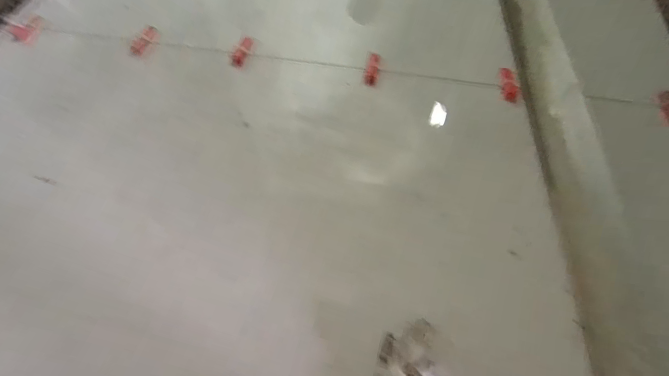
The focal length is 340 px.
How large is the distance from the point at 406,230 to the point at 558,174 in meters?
0.305

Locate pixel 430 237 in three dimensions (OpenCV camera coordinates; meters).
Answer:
(0.142, 0.074, 0.513)

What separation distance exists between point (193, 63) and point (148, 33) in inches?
6.35

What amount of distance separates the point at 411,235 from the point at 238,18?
119.5 centimetres

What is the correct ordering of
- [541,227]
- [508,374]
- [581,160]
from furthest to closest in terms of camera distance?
[581,160], [541,227], [508,374]

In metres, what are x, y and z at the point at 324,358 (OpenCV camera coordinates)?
(-0.013, 0.223, 0.452)

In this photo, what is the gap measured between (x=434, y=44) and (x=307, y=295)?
29.84 inches

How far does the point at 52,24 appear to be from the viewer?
0.849 metres

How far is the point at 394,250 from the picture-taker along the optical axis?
50.5cm

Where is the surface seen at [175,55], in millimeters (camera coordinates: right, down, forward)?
(-322, -268, 696)

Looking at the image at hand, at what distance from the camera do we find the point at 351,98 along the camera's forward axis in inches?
26.50

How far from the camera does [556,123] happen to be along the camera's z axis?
0.615 m

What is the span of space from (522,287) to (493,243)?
0.228ft

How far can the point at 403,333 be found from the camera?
446 mm

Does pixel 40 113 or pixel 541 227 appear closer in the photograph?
pixel 541 227

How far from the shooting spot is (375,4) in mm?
2046

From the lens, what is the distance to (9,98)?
2.379ft

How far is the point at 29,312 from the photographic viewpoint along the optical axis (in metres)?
0.571

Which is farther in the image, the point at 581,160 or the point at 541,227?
the point at 581,160

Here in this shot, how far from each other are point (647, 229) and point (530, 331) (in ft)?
0.800

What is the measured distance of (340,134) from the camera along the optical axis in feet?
2.134

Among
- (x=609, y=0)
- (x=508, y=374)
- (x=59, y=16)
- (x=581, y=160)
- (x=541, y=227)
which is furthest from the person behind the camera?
(x=59, y=16)

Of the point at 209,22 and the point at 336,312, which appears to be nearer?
the point at 336,312
